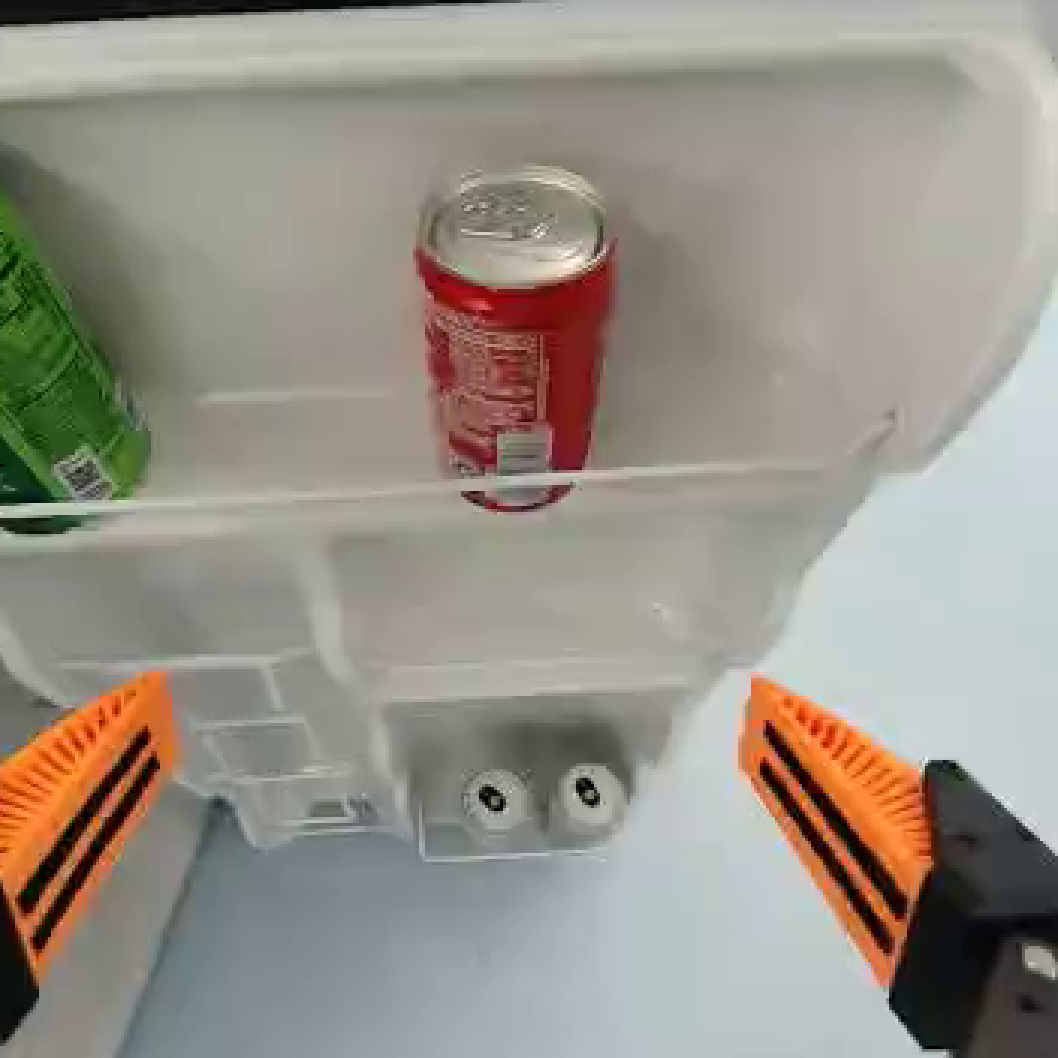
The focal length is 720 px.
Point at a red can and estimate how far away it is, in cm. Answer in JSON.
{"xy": [513, 248], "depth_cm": 19.1}
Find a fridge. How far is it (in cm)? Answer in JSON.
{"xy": [830, 37], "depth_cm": 17.9}
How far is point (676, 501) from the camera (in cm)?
25.6
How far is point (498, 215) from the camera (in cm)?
19.8
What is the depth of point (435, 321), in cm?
20.1
